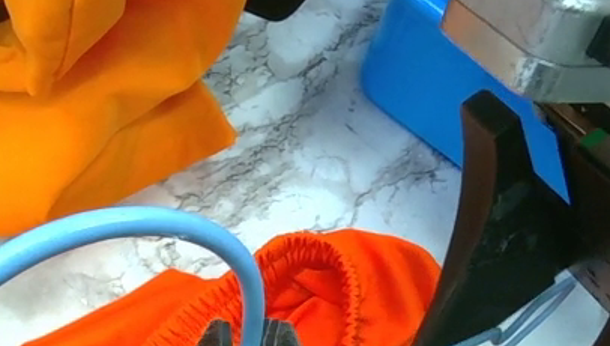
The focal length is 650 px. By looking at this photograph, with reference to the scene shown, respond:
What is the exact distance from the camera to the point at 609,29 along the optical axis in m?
0.138

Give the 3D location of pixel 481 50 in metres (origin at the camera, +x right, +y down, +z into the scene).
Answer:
(0.041, -0.028, 0.158)

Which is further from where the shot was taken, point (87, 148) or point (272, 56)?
point (272, 56)

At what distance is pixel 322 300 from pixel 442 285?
0.117m

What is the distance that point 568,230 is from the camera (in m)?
0.235

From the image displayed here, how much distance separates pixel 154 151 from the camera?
0.408 meters

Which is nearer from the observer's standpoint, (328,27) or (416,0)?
(416,0)

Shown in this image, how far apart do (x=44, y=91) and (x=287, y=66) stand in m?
0.242

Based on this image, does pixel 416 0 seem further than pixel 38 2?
Yes

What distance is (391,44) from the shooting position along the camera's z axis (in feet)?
1.490

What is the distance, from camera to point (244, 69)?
0.488 m

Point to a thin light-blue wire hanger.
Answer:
[95,235]

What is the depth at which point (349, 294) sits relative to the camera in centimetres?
32.9

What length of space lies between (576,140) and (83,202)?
270 mm

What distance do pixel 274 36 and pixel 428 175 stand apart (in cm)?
15.8

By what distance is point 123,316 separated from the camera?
13.82 inches

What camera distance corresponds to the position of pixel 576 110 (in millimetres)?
194

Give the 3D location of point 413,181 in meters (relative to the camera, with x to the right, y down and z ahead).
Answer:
(0.081, 0.007, 0.490)
